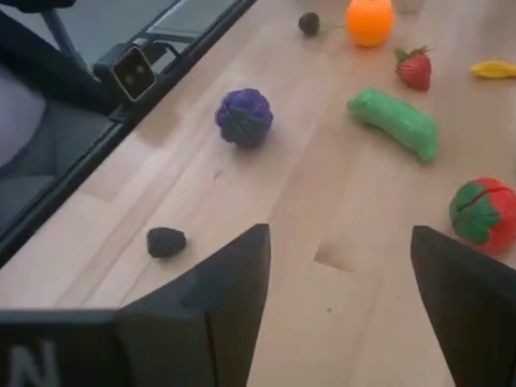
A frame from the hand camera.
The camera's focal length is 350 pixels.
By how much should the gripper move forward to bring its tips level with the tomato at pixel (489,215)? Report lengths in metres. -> About 0.09 m along the axis.
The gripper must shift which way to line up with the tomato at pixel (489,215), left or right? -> For the tomato at pixel (489,215), it's right.
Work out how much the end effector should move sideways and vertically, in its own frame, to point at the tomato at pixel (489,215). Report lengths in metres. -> Shift 0.10 m to the right and 0.03 m down.
